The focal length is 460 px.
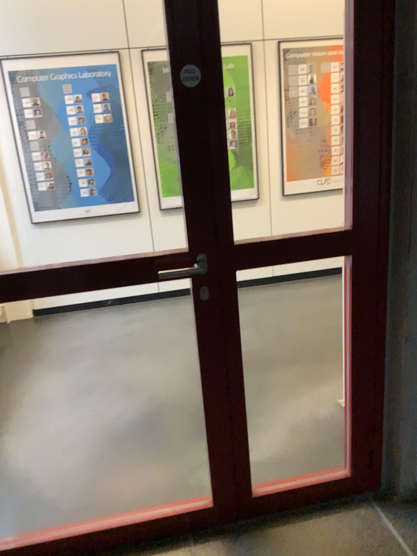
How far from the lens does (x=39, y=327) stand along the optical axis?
3.94 meters

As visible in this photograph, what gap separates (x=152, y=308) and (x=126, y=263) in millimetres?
2773

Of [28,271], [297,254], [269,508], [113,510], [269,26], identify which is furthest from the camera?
[269,26]

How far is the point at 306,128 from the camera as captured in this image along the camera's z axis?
13.5 ft

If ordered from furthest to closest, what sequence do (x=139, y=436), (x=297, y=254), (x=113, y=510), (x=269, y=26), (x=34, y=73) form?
(x=269, y=26)
(x=34, y=73)
(x=139, y=436)
(x=113, y=510)
(x=297, y=254)

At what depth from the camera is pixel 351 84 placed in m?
1.41

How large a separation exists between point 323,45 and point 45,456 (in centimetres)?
377

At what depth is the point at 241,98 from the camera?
3.96 meters

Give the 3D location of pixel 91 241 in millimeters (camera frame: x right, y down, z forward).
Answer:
(-1019, -270, 4012)

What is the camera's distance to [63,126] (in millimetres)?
3730

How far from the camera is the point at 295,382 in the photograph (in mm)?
2746

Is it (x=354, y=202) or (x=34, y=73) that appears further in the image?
(x=34, y=73)

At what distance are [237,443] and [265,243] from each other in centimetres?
75

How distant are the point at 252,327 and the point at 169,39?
102 inches

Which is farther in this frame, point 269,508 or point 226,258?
point 269,508

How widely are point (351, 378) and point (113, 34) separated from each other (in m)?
3.20

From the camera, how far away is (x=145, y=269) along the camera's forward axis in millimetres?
1445

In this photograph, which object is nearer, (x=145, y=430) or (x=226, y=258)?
(x=226, y=258)

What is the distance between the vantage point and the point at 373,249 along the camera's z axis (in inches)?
62.3

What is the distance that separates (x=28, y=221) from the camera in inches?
153

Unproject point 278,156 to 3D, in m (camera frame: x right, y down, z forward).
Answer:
(0.64, -1.05, 4.15)

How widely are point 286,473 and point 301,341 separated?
1382 millimetres

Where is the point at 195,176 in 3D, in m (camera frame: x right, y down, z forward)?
(-0.04, -0.29, 1.39)
